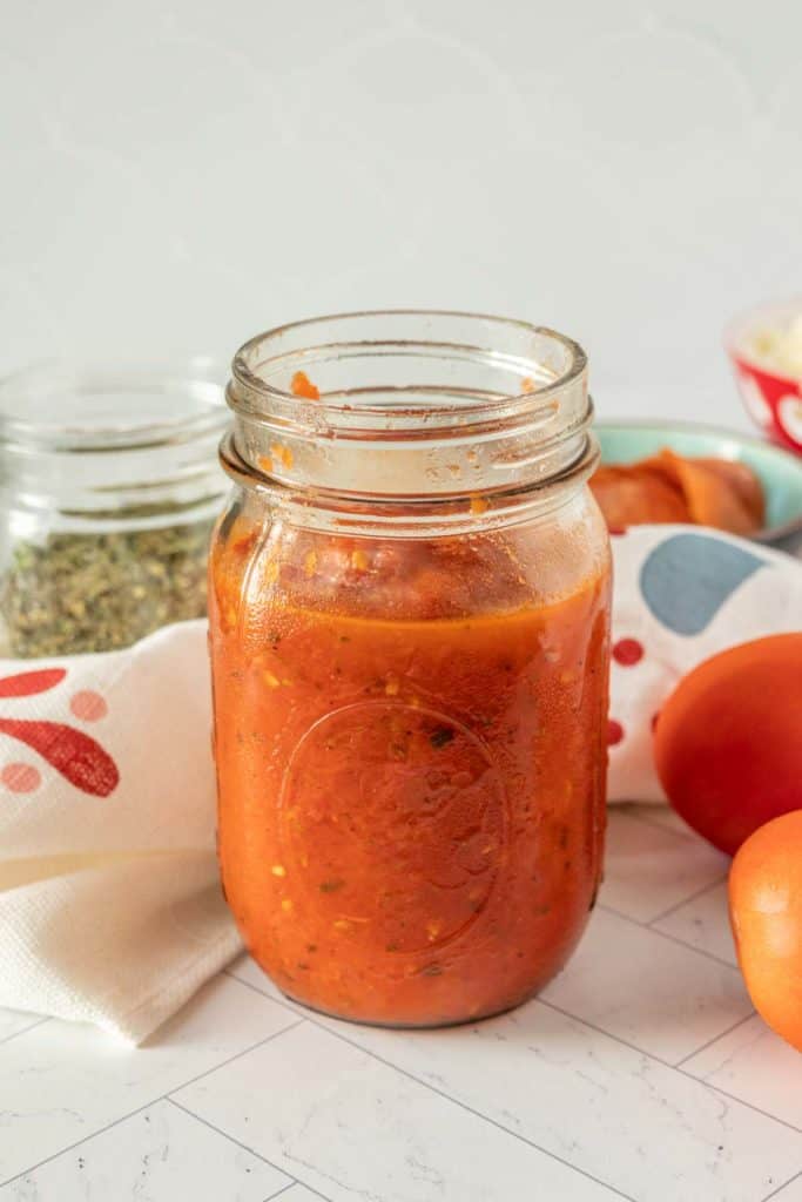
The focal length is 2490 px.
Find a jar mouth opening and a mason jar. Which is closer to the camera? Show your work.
Jar mouth opening: pixel (405, 371), depth ≈ 49.1 cm
Mason jar: pixel (408, 663), depth ≈ 44.2 cm
Depths: 44.2 < 49.1
Answer: mason jar
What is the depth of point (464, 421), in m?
0.434
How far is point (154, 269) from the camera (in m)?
0.727
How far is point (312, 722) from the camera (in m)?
0.452
